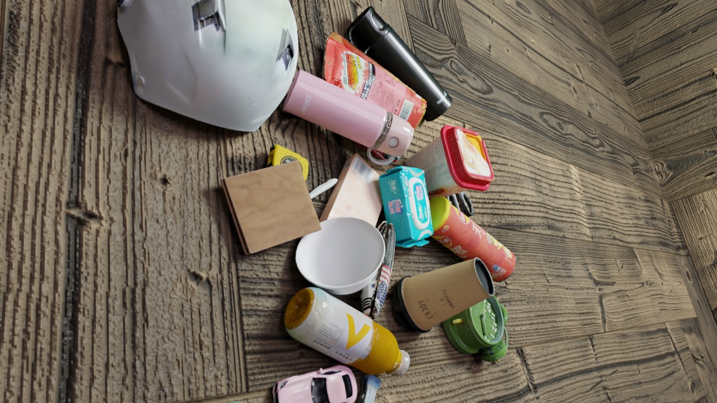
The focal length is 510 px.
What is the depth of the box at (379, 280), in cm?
75.1
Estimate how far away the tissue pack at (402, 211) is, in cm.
83.9
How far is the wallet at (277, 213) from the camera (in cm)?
66.0
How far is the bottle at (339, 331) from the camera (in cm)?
66.8
